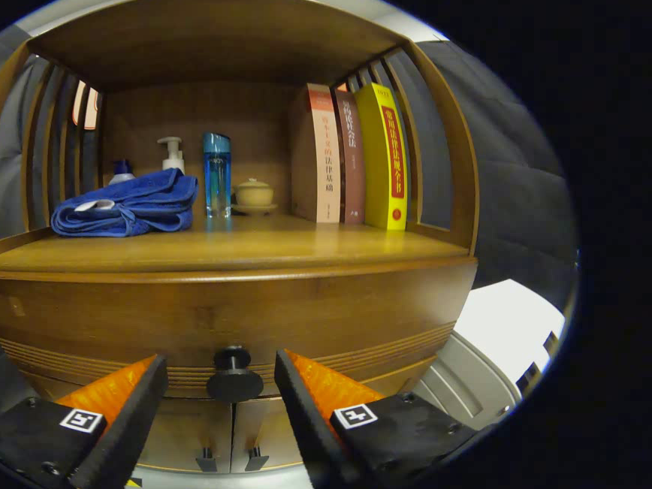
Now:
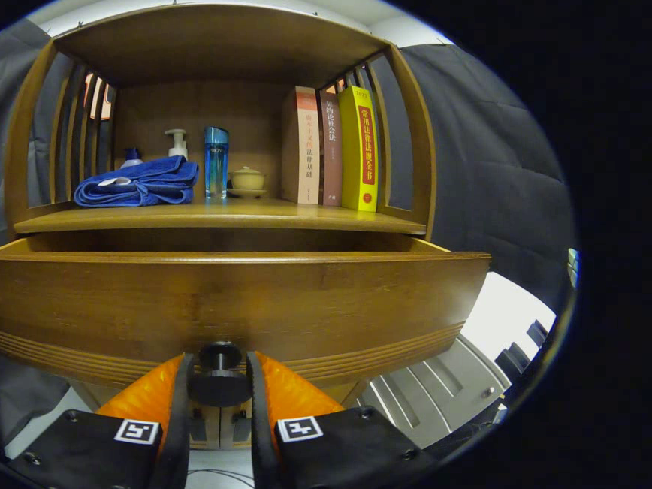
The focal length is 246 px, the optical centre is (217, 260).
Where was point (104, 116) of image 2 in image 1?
[89, 124]
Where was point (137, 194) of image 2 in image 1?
[122, 220]
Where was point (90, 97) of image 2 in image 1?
[71, 104]
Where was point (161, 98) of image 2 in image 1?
[153, 102]
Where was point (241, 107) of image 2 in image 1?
[243, 111]
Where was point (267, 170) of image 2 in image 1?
[275, 181]
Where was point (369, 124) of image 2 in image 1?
[395, 127]
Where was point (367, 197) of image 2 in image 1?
[397, 213]
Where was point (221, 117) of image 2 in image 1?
[222, 122]
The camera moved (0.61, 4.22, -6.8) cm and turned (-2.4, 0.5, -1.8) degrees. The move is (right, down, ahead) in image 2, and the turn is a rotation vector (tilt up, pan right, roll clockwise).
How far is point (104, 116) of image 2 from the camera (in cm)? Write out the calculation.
Match in image 1: (89, 124)
Lens distortion: too large to triangulate
Depth ≈ 44.3 cm
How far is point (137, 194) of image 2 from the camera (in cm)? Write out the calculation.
Match in image 1: (122, 220)
Lens distortion: too large to triangulate
Depth ≈ 32.7 cm
